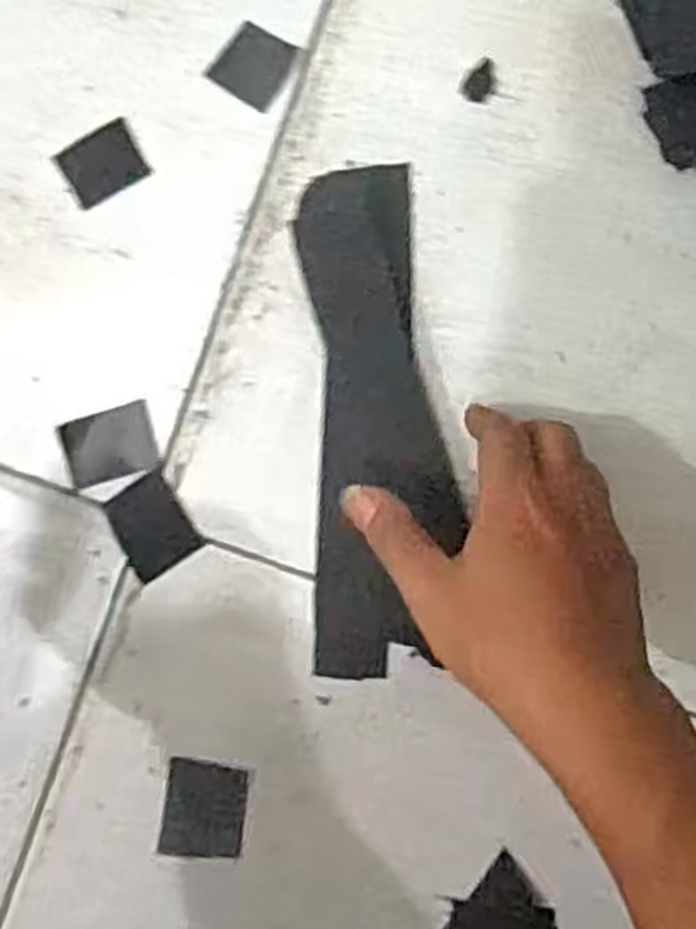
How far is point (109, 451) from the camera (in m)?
0.479
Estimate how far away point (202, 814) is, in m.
0.464
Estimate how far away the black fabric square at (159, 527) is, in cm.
48.2
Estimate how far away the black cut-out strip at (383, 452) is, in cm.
47.3
